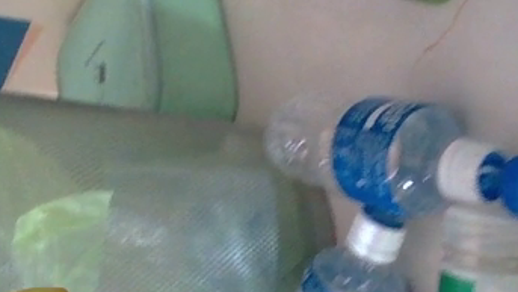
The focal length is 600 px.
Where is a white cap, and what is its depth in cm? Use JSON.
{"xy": [370, 241], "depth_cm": 33.3}
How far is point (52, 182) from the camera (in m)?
0.30
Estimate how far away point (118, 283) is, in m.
0.32
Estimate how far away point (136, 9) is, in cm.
53.4
